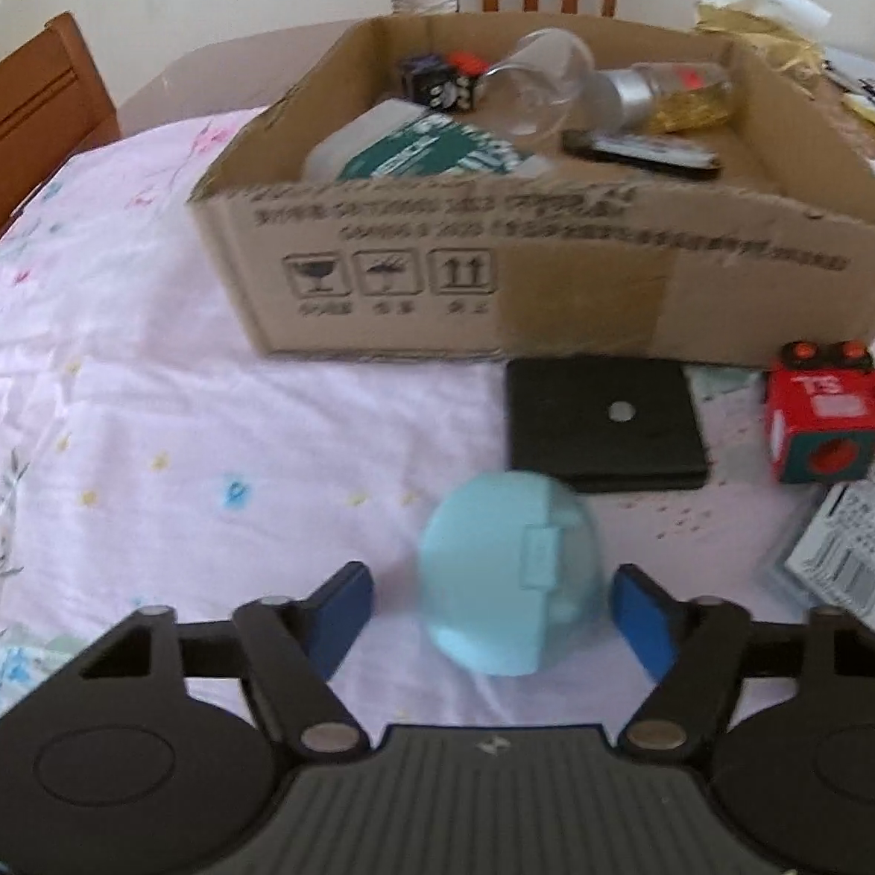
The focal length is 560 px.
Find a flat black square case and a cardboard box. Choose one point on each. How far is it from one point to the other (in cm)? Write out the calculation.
Flat black square case: at (605, 419), depth ≈ 18.4 cm
Cardboard box: at (575, 292), depth ≈ 17.5 cm
Offset in the image plane ≈ 4.2 cm
Depth offset = 18.4 − 17.5 = 0.9 cm
Straight-line distance = √(offset in the image plane² + depth offset²) = √(4.2² + 0.9²) = 4.3 cm
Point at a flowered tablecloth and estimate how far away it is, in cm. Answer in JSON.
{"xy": [128, 426], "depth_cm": 18.7}
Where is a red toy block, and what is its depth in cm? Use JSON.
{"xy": [832, 426], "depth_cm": 15.1}
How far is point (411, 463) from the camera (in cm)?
18.3
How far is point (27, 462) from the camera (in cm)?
17.6
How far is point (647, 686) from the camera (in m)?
0.144
